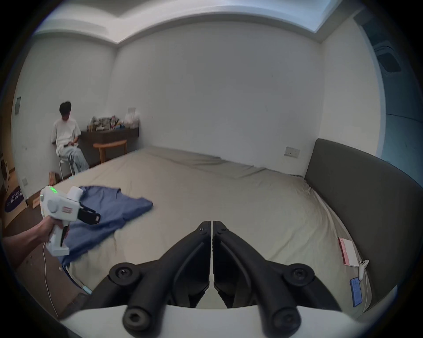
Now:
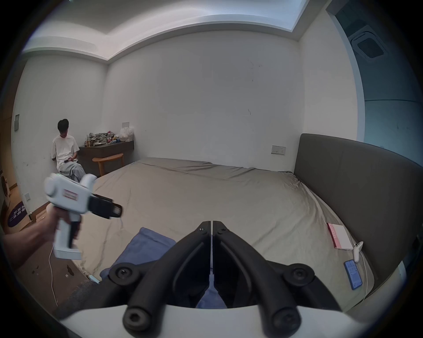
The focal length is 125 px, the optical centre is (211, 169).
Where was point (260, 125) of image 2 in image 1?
[276, 123]
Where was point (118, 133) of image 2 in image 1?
[122, 118]
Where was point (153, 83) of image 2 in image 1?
[164, 68]
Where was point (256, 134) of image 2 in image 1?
[271, 133]
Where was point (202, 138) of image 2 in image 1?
[213, 131]
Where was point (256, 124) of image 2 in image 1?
[271, 122]
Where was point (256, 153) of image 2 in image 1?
[268, 152]
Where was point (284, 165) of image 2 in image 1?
[296, 169]
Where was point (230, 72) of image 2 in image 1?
[249, 64]
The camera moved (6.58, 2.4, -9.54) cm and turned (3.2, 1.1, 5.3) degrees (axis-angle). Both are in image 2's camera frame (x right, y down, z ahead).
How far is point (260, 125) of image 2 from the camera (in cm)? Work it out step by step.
Same point in image 1: (276, 123)
Lens distortion: too large to triangulate
Depth by eye: about 129.2 cm
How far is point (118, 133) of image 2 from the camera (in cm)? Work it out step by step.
Same point in image 1: (122, 118)
Lens distortion: too large to triangulate
Depth by eye: about 168.3 cm
